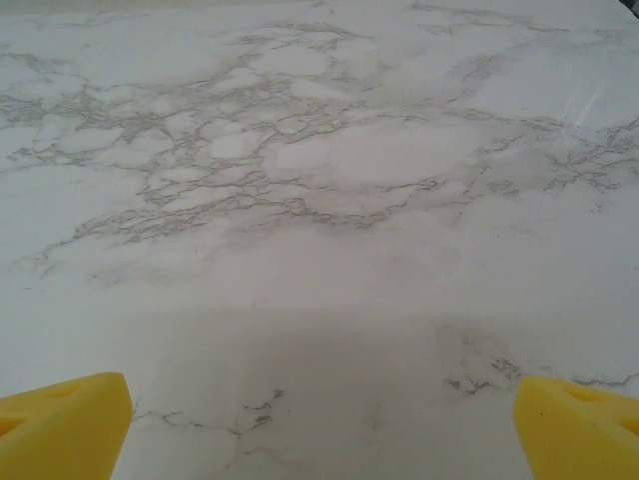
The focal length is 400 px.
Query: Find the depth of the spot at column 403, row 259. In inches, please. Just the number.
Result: 7.2
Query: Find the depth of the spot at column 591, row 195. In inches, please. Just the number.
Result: 7.9
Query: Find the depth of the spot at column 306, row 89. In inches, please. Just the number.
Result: 10.6
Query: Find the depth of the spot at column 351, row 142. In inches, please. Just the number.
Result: 9.2
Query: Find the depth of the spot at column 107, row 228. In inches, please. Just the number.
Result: 7.9
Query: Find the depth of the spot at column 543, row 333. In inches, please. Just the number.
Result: 6.2
